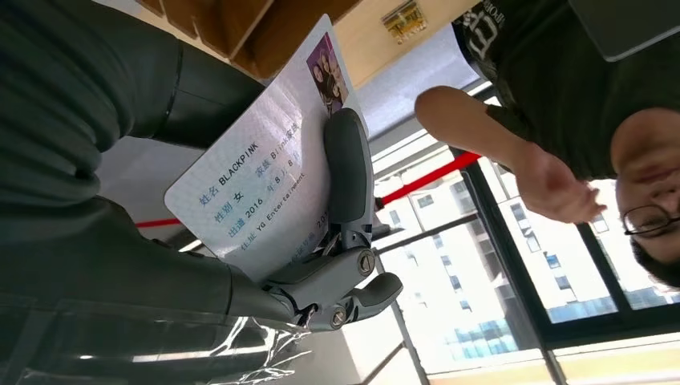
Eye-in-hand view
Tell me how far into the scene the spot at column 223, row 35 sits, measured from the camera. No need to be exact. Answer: 27 centimetres
